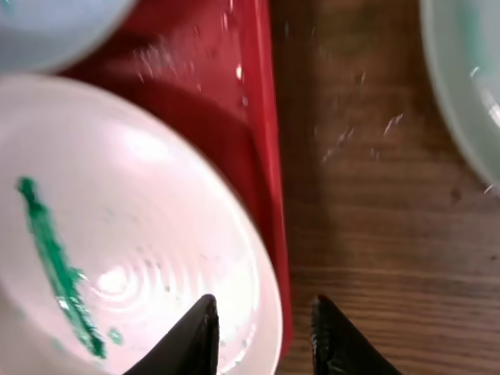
Alignment check: must the filmy plate at x=159, y=240 move left or right in the picture to be in line with the fixed gripper? Answer: Right
Which way does the filmy plate at x=159, y=240 have to go in the picture to reach the tray at x=182, y=61? Up or down? Answer: Up
Is the tray at x=182, y=61 located left of the jaws in this frame? (Y/N) Answer: Y
gripper goes 5.1 inches forward, fingertips short of the filmy plate at x=159, y=240? (Y/N) Answer: N
Will the fingertips go beyond the tray at x=182, y=61 if the gripper is pushed forward 1.9 inches? (Y/N) Answer: N
